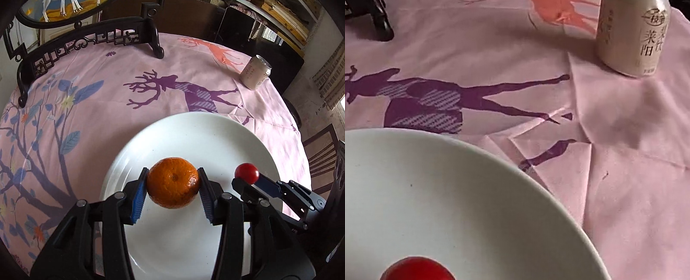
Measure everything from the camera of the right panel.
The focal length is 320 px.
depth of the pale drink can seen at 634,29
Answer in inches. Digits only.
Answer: 10.3
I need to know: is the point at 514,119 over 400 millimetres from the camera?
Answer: no
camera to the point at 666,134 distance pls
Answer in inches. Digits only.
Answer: 8.8
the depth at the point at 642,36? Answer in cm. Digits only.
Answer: 26.2
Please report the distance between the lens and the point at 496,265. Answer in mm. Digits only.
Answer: 142
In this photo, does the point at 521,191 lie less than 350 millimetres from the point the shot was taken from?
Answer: yes
